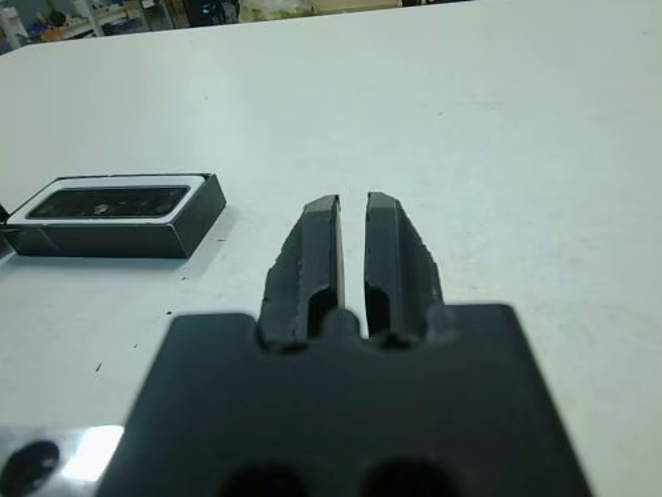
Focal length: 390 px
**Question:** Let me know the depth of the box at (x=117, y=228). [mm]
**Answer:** It's roughly 203 millimetres from the lens.

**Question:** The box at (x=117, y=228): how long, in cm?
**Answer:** Somewhere around 11.5 centimetres.

